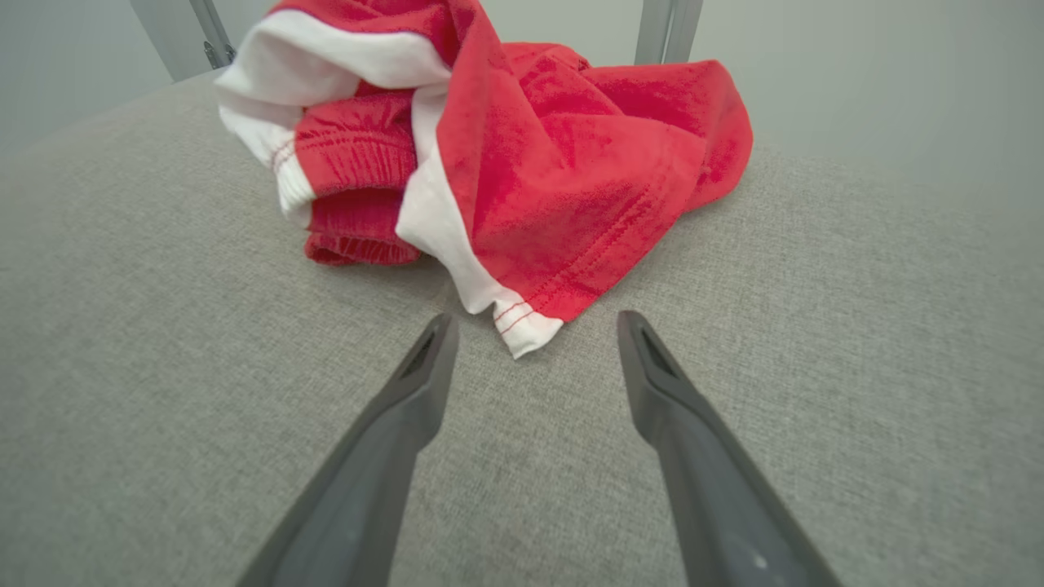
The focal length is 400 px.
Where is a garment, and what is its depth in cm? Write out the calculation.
Position in the image: (494, 156)
Edge pixels: (219, 108), (672, 224)
Size in the image = √((672 - 219)² + (224 - 108)²) = 468 px
True size ≈ 16.8 cm
Distance from the camera = focal length · true size / size in the image = 400 · 16.8 / 468 = 14.4 cm
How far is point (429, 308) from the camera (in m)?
0.161
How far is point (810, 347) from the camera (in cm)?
14.4
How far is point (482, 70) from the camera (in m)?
0.124
